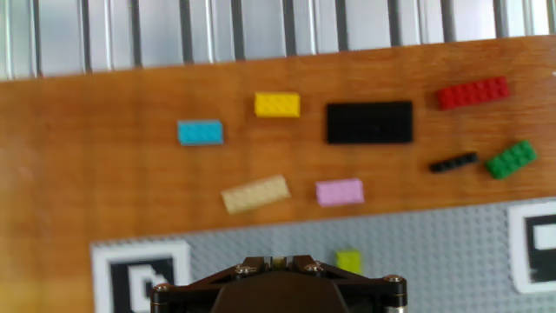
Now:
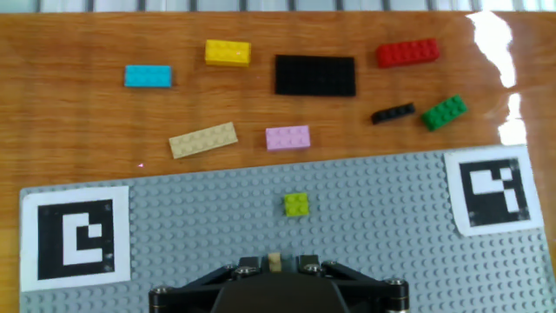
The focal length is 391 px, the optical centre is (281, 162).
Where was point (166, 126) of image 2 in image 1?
[219, 179]
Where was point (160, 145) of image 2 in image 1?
[214, 200]
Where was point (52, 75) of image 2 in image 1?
[109, 132]
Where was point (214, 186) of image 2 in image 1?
[266, 240]
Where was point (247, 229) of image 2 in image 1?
hidden
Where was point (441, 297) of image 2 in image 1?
out of view
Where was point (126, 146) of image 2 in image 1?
[182, 201]
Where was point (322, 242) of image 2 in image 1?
hidden
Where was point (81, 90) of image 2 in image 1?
[137, 147]
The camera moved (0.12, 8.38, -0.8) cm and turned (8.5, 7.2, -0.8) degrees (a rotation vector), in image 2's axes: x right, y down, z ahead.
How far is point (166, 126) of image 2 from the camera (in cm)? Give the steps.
Same point in image 1: (219, 179)
Lens distortion: small
With the camera's turn undone = (219, 179) rotated by (-8.5, -7.2, 0.8) degrees = (165, 238)
Disparity in y = 238 - 126 = 112 px
Pixels from centre = 238 - 162 = 76 px
Depth = (focal length * move down - pixels from centre * move ahead) / disparity = (391 * 8.38 - 76 * (-0.8)) / 112 = (3276.58 - (-60.8)) / 112 = 3337.38 / 112 = 29.8 cm
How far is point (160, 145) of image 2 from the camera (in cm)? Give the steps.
Same point in image 1: (214, 200)
Lens distortion: small
With the camera's turn undone = (214, 200) rotated by (-8.5, -7.2, 0.8) degrees = (158, 261)
Disparity in y = 261 - 145 = 116 px
Pixels from centre = 261 - 162 = 99 px
Depth = (focal length * move down - pixels from centre * move ahead) / disparity = (391 * 8.38 - 99 * (-0.8)) / 116 = (3276.58 - (-79.2)) / 116 = 3355.78 / 116 = 28.9 cm
